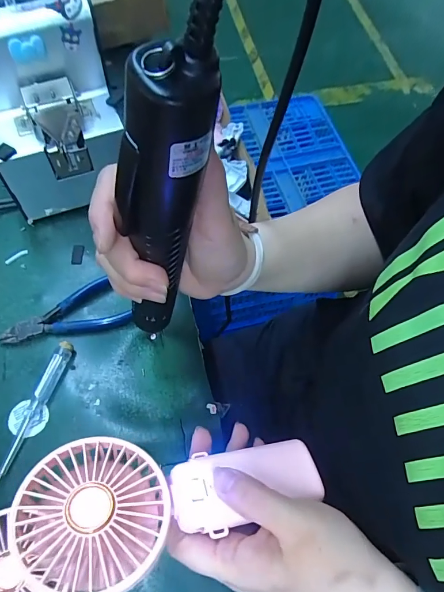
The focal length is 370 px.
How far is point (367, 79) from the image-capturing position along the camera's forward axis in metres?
1.843

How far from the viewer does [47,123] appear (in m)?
0.349

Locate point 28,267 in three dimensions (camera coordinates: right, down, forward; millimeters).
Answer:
(-202, -26, 382)

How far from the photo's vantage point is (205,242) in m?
0.239

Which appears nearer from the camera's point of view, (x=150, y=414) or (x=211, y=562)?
(x=211, y=562)

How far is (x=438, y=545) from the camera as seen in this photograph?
18.7 centimetres

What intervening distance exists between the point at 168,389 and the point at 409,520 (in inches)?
8.21

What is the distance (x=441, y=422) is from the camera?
206 millimetres

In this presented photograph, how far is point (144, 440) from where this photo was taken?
298mm

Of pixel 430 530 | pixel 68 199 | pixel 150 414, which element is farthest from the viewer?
pixel 68 199

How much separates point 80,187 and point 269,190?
60.7cm

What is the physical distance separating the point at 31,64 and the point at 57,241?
0.151 m

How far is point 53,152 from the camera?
35.8cm

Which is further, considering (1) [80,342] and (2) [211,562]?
(1) [80,342]

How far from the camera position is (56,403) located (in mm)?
312

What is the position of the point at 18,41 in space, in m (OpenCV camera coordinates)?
(-0.167, -0.201, 0.331)

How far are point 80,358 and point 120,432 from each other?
0.274 feet

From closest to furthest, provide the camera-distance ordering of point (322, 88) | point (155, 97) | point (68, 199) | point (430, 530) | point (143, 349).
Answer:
1. point (155, 97)
2. point (430, 530)
3. point (143, 349)
4. point (68, 199)
5. point (322, 88)

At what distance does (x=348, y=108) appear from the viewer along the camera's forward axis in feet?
6.071

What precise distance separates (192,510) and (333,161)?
956 mm

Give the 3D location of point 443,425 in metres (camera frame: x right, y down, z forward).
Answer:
(0.121, 0.073, 0.205)

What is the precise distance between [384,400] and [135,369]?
8.35 inches

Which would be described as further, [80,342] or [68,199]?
[68,199]
